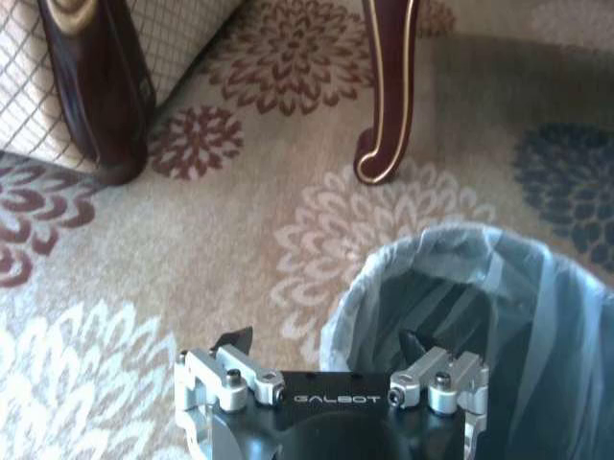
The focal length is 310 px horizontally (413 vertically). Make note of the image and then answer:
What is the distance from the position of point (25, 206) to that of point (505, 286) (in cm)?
92.3

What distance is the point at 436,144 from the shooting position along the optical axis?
79.3 centimetres

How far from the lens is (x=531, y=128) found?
0.818 m

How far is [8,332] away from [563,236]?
105.8 cm

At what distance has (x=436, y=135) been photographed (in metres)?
0.811

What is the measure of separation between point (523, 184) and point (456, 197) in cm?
16.6

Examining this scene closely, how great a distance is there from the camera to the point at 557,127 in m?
0.819

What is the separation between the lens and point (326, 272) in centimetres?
60.1

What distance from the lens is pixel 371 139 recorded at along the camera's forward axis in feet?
2.236

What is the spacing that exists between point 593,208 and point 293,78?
81.2cm

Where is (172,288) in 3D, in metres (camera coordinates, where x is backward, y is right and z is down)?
(-0.586, -0.260, 0.079)

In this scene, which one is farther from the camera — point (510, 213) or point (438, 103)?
point (438, 103)

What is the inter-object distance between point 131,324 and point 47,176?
0.441 metres

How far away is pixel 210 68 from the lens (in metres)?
1.030

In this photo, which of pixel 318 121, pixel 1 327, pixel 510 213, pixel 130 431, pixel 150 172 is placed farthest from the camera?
pixel 318 121

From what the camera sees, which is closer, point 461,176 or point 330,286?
point 330,286

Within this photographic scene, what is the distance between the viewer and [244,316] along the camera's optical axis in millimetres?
550

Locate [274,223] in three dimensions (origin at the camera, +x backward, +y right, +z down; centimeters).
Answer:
(-66.8, -7.6, -1.6)

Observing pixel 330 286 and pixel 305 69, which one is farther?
pixel 305 69

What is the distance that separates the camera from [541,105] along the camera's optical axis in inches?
34.38

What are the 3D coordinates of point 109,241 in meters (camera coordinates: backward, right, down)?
(-0.648, -0.419, 0.013)

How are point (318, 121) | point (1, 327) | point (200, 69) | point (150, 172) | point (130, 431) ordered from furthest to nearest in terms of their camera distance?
point (200, 69), point (318, 121), point (150, 172), point (1, 327), point (130, 431)

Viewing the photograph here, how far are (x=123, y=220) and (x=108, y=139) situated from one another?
0.133 m
